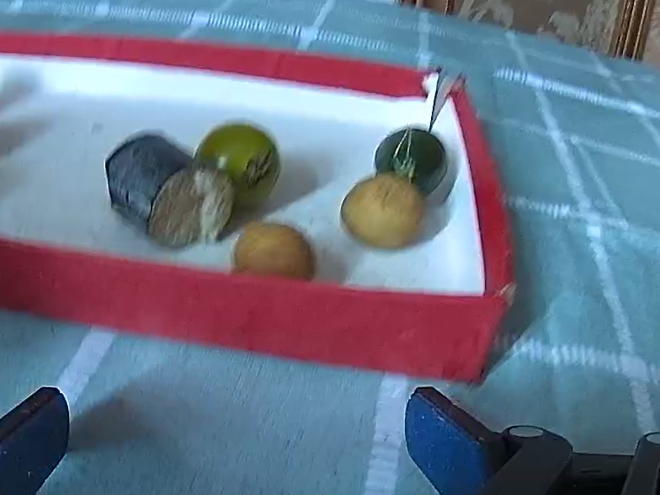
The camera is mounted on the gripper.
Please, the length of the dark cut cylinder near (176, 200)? 4.9 cm.
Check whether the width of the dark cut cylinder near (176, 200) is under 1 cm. Nope.
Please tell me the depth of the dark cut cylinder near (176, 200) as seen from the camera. 21.5 cm.
